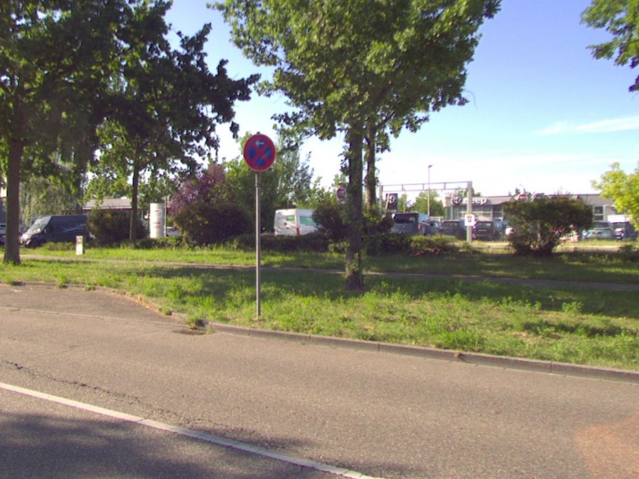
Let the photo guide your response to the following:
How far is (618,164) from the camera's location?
28049 mm

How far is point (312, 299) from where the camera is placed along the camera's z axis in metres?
11.4

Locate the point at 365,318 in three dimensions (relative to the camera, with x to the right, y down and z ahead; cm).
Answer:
(67, 120, 1006)

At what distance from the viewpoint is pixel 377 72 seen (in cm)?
1058

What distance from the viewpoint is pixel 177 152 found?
24764 millimetres

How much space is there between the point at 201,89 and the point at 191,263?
6771mm

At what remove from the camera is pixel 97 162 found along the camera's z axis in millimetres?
16838

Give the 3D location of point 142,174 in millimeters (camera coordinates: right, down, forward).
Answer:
(-8001, -2860, 27329)

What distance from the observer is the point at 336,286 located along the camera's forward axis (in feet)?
44.8

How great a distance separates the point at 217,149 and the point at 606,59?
11203 millimetres

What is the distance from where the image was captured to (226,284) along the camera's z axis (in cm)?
1423

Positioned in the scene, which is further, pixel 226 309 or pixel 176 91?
pixel 176 91

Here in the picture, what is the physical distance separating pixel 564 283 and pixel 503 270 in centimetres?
244

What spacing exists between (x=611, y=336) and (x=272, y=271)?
930cm

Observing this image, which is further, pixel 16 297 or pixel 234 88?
pixel 234 88

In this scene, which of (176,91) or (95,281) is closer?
(95,281)

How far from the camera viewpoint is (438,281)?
14.6 m

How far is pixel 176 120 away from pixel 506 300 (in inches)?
548

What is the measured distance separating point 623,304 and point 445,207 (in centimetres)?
7129

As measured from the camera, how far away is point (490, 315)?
33.7ft

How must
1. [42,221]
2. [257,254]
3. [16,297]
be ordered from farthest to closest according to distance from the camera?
[42,221], [257,254], [16,297]

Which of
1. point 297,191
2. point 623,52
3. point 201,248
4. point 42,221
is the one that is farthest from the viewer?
point 297,191

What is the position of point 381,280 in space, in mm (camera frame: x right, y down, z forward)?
(1307, 887, 14457)
